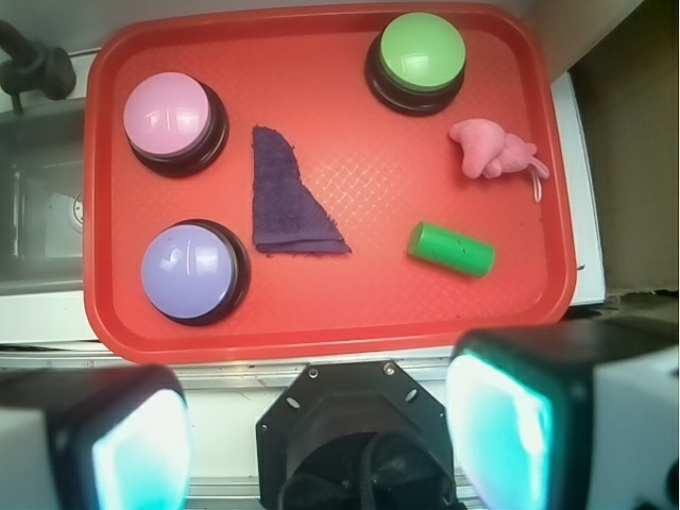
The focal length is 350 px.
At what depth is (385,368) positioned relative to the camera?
0.271 m

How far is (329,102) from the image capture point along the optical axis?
1.017 feet

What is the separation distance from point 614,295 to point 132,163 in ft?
1.516

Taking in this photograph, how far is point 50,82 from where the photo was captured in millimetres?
293

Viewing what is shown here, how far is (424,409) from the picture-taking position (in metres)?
0.258

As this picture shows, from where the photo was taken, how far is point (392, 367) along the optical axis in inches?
10.67

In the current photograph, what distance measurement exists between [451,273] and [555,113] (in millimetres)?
175

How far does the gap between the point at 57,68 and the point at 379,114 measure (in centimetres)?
29.6

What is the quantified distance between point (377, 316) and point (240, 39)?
0.281 metres

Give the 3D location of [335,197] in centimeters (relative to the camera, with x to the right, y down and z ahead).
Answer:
(1.1, -5.4, 30.3)

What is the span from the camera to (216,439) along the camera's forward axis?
0.290m

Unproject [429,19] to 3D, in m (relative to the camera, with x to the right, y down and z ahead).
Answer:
(0.088, -0.199, 0.278)

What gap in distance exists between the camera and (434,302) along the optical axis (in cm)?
30.0

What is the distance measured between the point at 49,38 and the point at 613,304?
59.5 centimetres

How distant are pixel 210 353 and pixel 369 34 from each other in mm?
319

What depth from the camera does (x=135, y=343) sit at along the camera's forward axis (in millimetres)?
285

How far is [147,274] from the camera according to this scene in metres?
0.265

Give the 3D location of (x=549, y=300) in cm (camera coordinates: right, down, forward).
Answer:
(19.6, 3.5, 29.4)
